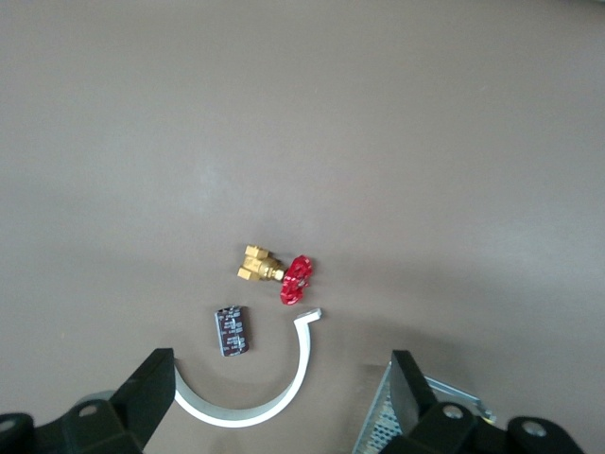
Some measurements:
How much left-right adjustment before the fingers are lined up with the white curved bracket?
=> 2.0 cm left
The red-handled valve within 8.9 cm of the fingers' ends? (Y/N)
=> N
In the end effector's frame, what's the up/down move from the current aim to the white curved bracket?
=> 13.7 cm down
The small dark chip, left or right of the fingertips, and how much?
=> 6.6 cm left
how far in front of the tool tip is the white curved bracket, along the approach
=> 21.0 cm
